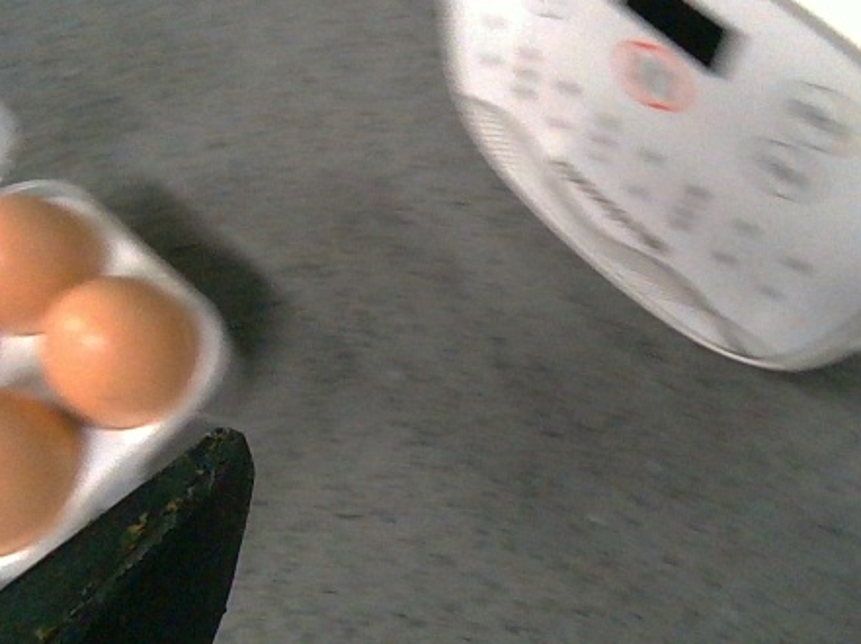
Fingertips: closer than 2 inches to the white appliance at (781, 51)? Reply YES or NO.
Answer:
NO
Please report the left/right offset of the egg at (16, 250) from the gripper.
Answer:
5.7 inches left
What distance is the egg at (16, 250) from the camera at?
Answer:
around 8.8 inches
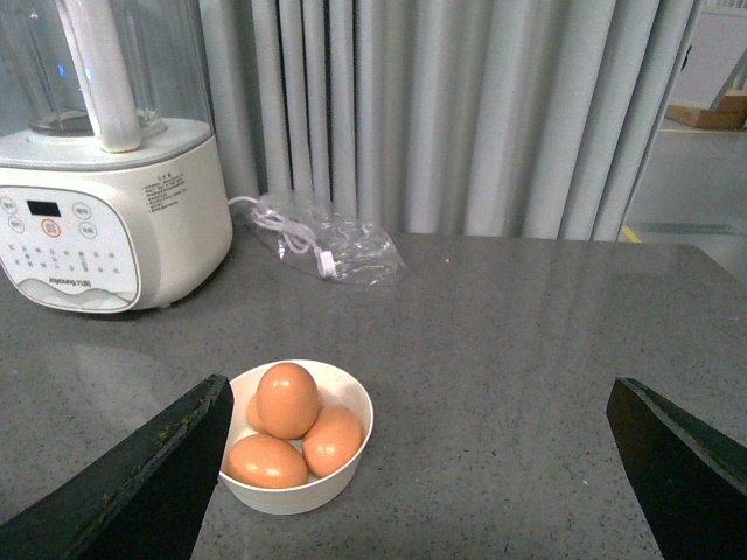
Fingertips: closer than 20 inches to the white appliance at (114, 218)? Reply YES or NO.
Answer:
YES
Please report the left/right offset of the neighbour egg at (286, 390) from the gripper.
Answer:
2.6 inches left
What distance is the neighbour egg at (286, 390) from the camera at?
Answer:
around 12.1 inches
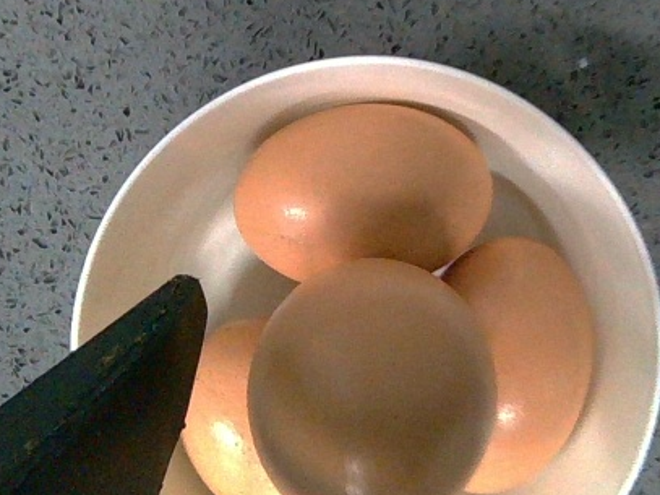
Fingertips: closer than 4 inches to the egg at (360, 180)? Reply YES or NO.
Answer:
YES
